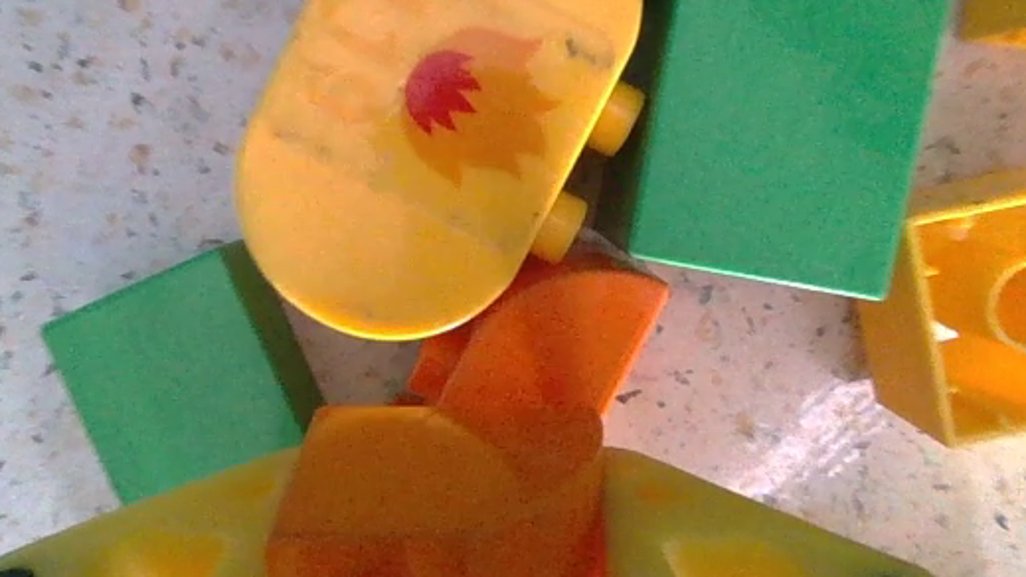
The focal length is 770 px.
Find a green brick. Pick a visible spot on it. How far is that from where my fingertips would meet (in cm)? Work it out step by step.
Where the fingertips would meet: at (449, 493), depth ≈ 9.3 cm
Green brick: at (186, 374), depth ≈ 11.5 cm
Forward = object depth - fingertip depth = 11.5 - 9.3 = 2.2 cm
Right of the fingertips ≈ -3.9 cm
Down from the fingertips ≈ -1.0 cm
Distance = √(forward² + right² + down²) = √(2.2² + (-3.9)² + (-1.0)²) = 4.6 cm
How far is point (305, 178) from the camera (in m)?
0.095
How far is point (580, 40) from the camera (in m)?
0.092
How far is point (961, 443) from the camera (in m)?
0.100
